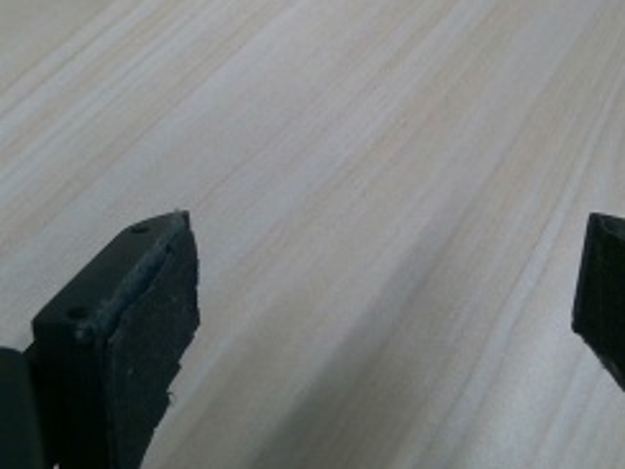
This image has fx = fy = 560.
(1) Please report the distance between the lens and the spot at (x=459, y=19). Roughly is fine.
Solution: 19 centimetres
(2) Guess how far the spot at (x=467, y=75) is from the lens. Roughly is fine.
Solution: 18 centimetres
(3) How far from the camera would you say the spot at (x=564, y=160) is? Roughly is fine.
Solution: 17 centimetres
(4) From where the camera stands, is the spot at (x=534, y=319) or the spot at (x=452, y=96) closer?
Solution: the spot at (x=534, y=319)
(5) Answer this for the image: the spot at (x=444, y=1) closer to the camera than the spot at (x=219, y=131)?
Solution: no
